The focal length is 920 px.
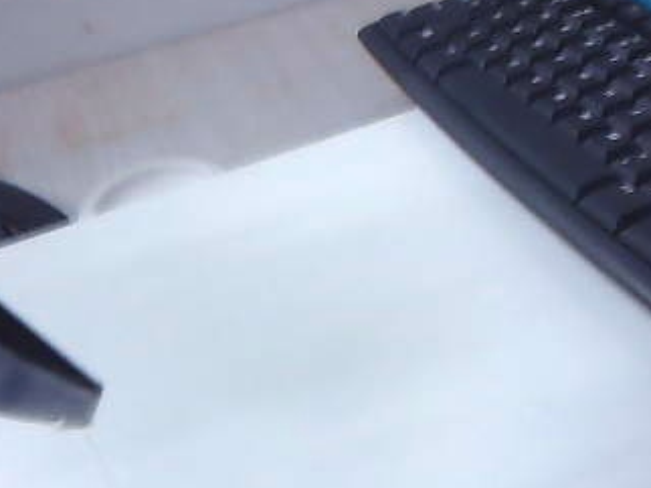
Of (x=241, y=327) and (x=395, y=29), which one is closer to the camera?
(x=241, y=327)

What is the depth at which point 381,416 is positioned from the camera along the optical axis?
0.320 meters

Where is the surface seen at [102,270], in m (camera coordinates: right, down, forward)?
(-0.097, 0.012, 0.403)

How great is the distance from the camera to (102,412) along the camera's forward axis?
1.111ft

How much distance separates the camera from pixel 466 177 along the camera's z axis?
1.384ft

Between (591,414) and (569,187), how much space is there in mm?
99

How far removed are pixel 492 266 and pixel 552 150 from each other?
0.057 m

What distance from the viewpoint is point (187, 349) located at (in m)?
0.358

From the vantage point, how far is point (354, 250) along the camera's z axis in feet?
1.287

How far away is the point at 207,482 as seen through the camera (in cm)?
30.8

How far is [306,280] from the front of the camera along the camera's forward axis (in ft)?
1.250

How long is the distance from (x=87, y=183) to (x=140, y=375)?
0.213m

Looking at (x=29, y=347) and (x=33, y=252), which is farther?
(x=33, y=252)

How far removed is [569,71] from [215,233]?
0.182 m

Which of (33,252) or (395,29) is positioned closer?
(33,252)

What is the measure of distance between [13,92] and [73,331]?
30.7 centimetres

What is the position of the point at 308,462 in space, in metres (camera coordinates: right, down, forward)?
(-0.006, 0.074, 0.308)

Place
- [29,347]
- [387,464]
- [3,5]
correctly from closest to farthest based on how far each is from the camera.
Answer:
[29,347]
[387,464]
[3,5]

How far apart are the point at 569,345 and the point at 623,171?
3.16 inches

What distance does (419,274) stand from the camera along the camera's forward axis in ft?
1.228

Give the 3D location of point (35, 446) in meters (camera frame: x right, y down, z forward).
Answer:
(-0.104, 0.072, 0.330)

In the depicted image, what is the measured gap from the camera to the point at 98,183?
53.2 cm

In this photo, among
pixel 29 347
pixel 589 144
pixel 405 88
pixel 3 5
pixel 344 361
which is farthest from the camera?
pixel 3 5
